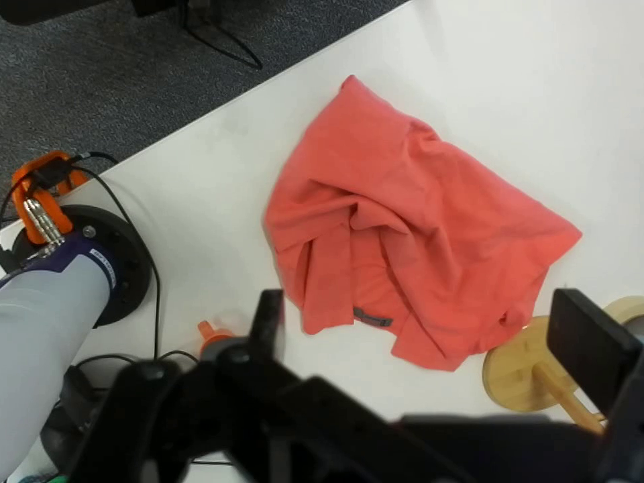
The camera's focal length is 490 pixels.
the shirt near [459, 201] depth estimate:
61.4 cm
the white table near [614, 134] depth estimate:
62.9 cm
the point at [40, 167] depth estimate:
54.2 cm
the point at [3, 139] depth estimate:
124.9 cm
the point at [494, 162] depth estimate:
62.3 cm
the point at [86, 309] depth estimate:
49.8 cm
